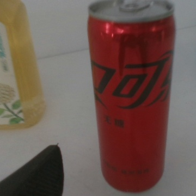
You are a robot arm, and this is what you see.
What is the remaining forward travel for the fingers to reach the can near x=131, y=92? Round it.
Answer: 0.04 m.
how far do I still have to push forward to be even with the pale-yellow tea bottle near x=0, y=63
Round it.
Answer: 0.12 m.
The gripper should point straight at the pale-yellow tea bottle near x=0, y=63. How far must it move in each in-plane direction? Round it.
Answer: 0.12 m to the left, 0.02 m up.
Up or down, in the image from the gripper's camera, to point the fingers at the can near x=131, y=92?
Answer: Up.
